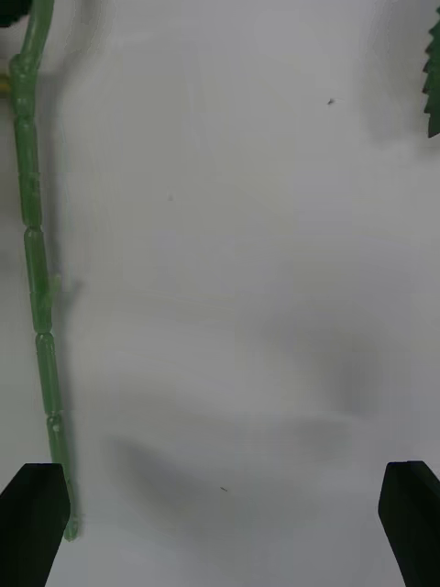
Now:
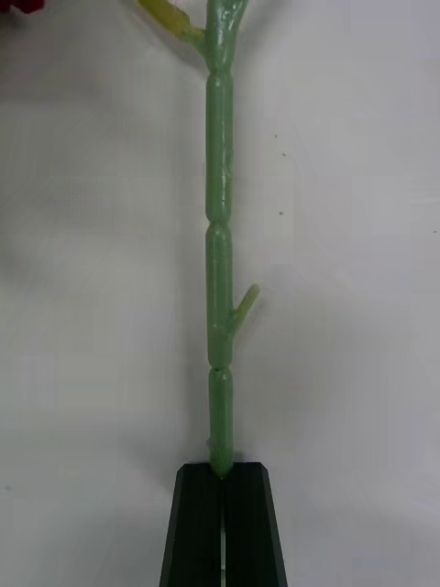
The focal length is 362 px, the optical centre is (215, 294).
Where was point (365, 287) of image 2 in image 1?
[245, 257]
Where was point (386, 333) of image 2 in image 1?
[271, 295]
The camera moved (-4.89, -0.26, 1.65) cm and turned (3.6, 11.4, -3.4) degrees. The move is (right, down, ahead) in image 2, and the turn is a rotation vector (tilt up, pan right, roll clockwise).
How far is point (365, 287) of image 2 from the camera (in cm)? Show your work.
Match in image 1: (245, 257)
Lens distortion: small
Without the rotation = (245, 257) rotated by (-3.6, -11.4, 3.4) degrees = (174, 280)
Shift in x = 174 − 365 = -191 px
Pixels from centre = 174 − 215 = -41 px
Depth = (focal length × move right − pixels from centre × move ahead) ÷ shift = (362 × (-4.89) − (-41) × 1.65) ÷ (-191) = (-1770.18 − (-67.65)) ÷ (-191) = -1702.53 ÷ (-191) = 8.9 cm
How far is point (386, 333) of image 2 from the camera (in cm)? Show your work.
Match in image 1: (271, 295)
Lens distortion: small
Without the rotation = (271, 295) rotated by (-3.6, -11.4, 3.4) degrees = (198, 319)
Shift in x = 198 − 386 = -188 px
Pixels from centre = 198 − 215 = -17 px
Depth = (focal length × move right − pixels from centre × move ahead) ÷ shift = (362 × (-4.89) − (-17) × 1.65) ÷ (-188) = (-1770.18 − (-28.05)) ÷ (-188) = -1742.13 ÷ (-188) = 9.3 cm
